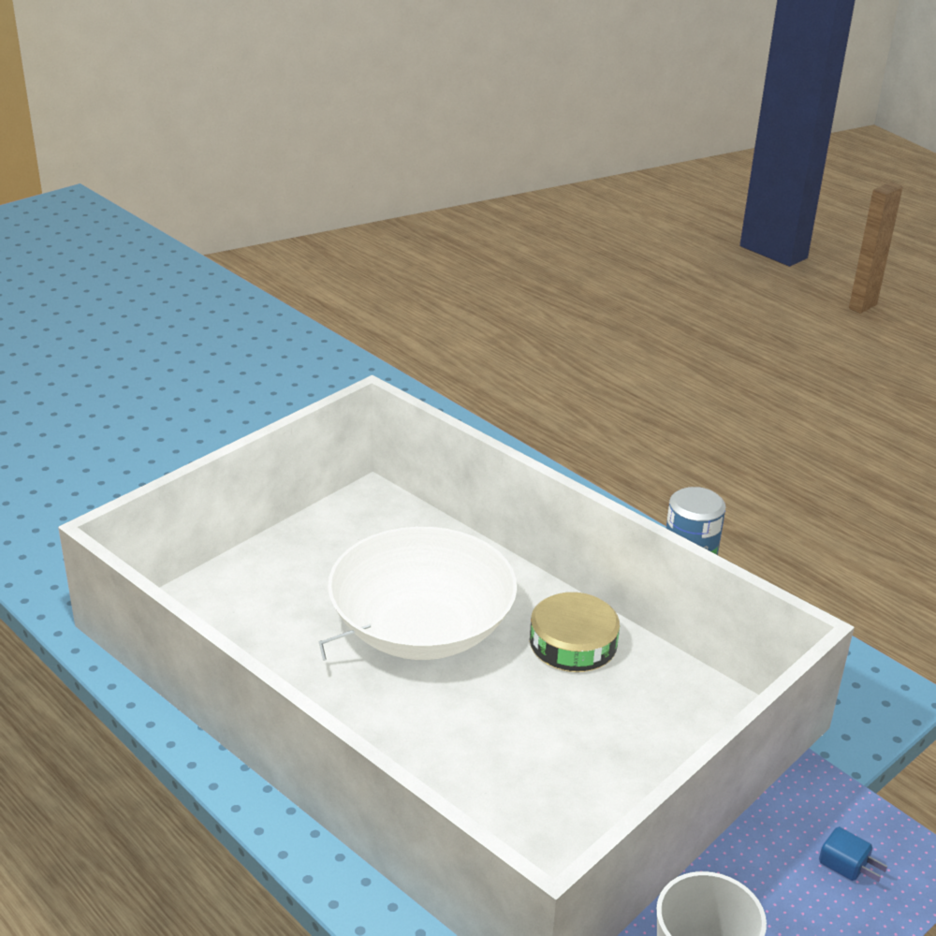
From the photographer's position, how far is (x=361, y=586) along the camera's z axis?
53.37 inches

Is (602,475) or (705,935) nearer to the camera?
(705,935)

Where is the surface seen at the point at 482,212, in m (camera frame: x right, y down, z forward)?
(0.039, -0.688, 3.686)

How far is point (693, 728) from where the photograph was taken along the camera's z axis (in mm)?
1239

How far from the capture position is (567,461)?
269.3 cm

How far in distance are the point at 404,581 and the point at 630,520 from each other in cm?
24.0

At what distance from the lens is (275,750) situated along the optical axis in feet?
3.740

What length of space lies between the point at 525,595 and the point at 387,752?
25.5 cm

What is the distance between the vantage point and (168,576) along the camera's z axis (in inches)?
54.50

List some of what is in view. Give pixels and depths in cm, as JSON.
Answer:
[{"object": "bowl", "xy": [422, 591], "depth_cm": 138.0}, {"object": "plug", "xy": [849, 855], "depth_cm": 109.7}]

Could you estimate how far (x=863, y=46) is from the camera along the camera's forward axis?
4.151m

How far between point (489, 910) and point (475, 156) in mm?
2903

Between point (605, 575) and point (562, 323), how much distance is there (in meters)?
1.867

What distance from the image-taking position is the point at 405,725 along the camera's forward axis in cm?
123.1

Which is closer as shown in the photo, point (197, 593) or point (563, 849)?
point (563, 849)

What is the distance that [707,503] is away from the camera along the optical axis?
130.5 cm

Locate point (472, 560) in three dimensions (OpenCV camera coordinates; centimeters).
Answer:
(0.4, 9.2, 137.4)

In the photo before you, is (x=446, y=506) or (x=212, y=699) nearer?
(x=212, y=699)
